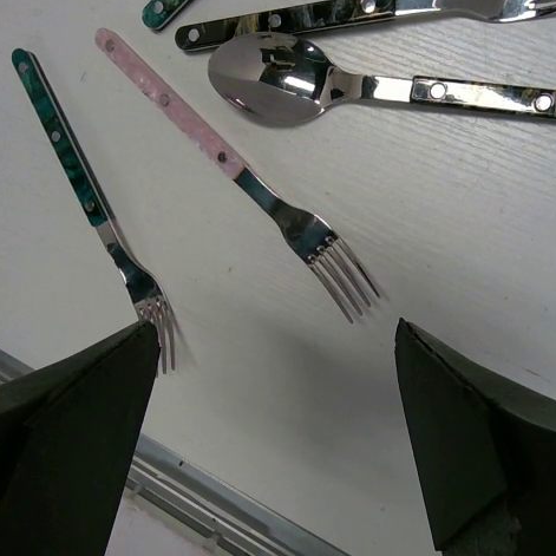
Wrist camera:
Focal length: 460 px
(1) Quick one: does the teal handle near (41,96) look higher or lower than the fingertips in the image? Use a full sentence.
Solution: In the image, the teal handle near (41,96) appears higher than the fingertips.
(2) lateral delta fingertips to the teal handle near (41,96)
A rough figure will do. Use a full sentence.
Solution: With respect to the gripper tips, the lateral displacement of the teal handle near (41,96) is 0.15 m left.
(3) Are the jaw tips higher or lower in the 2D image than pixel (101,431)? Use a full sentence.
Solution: In the 2D image, the jaw tips appear higher than pixel (101,431).
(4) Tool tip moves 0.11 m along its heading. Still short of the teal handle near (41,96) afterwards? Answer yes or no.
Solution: yes
